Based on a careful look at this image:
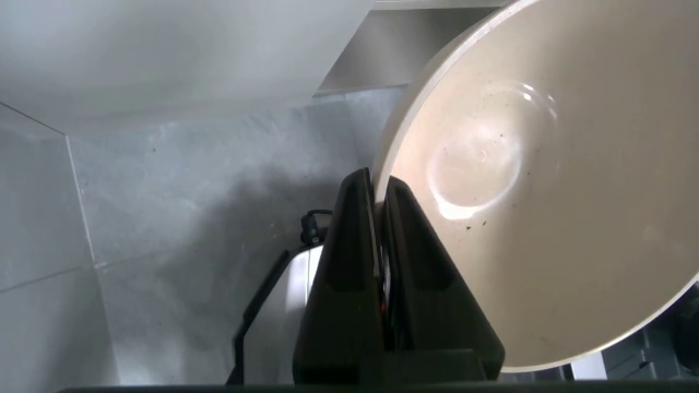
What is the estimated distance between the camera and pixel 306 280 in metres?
0.56

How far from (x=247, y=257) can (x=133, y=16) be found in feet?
1.86

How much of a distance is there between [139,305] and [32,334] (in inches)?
9.64

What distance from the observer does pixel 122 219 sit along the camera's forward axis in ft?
2.27

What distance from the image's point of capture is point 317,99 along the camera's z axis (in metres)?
0.82

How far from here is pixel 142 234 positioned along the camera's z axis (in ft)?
2.30

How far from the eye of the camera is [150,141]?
707 millimetres

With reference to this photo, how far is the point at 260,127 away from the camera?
2.557ft

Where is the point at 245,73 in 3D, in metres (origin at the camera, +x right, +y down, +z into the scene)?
(-0.125, -0.156, 0.430)

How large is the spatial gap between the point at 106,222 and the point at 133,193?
0.237ft

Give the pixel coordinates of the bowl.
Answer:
(546,187)

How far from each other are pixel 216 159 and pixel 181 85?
1.113ft

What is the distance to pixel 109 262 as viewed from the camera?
682 millimetres

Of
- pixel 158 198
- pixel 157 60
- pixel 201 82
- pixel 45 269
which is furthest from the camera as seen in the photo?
pixel 158 198

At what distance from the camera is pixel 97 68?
33.0 cm

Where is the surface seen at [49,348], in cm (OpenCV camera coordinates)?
(-41.3, 20.3, 48.7)

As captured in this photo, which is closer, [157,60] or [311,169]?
[157,60]

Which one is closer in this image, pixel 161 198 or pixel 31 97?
pixel 31 97
